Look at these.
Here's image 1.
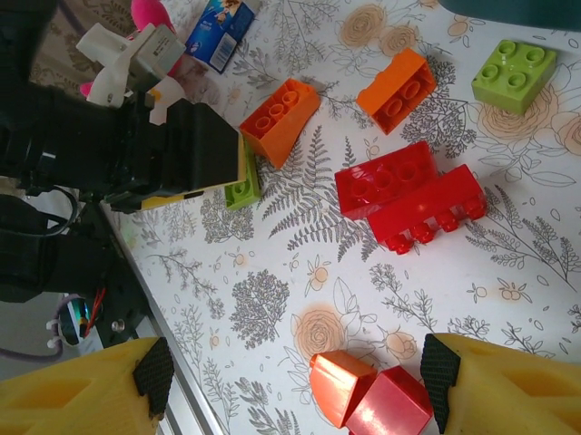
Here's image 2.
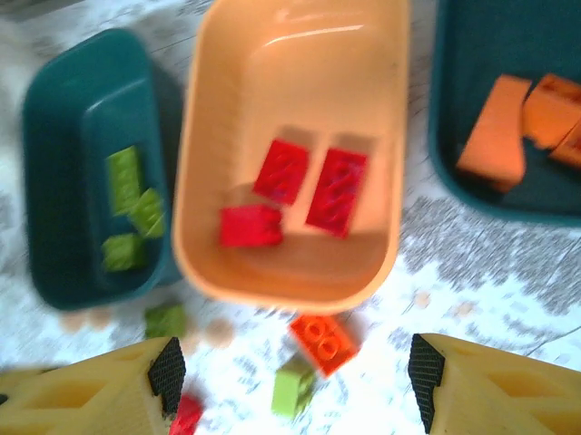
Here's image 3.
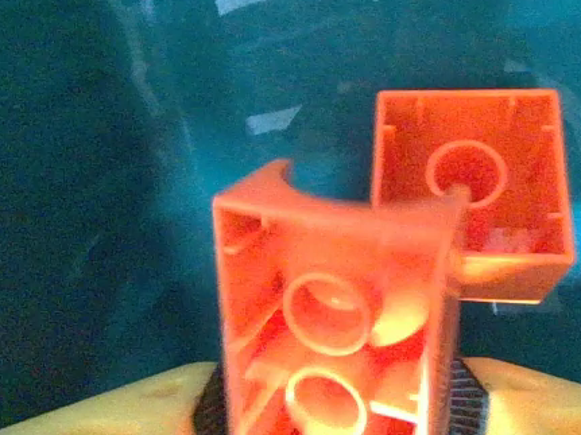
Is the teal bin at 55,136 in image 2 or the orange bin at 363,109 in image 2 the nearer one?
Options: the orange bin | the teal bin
the orange bin
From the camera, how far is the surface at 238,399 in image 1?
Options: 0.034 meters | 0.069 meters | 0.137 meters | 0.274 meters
0.274 meters
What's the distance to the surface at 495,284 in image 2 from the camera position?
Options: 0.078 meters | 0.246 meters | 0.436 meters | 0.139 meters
0.246 meters
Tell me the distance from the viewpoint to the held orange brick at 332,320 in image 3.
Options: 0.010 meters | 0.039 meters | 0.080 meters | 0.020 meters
0.080 meters
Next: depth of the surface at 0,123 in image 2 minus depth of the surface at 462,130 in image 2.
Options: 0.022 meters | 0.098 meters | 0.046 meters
0.098 meters
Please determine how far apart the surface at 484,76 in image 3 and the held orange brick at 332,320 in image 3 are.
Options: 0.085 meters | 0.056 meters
0.056 meters
